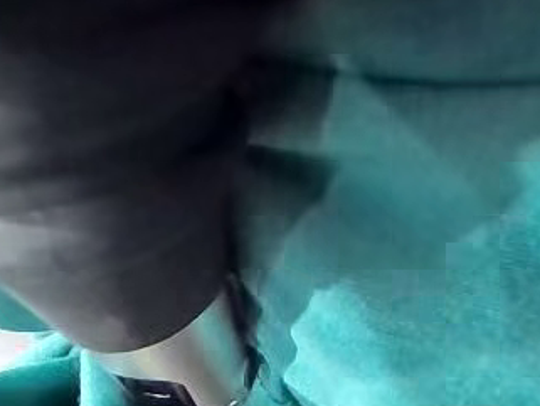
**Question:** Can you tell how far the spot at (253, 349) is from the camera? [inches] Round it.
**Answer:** About 3 inches

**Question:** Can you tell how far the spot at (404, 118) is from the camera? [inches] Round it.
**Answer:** About 3 inches

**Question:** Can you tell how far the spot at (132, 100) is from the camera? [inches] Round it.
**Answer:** About 2 inches

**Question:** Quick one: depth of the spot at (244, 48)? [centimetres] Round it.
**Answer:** About 7 centimetres

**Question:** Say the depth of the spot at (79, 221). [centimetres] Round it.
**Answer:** About 6 centimetres

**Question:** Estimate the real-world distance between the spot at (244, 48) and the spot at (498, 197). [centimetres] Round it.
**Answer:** About 4 centimetres

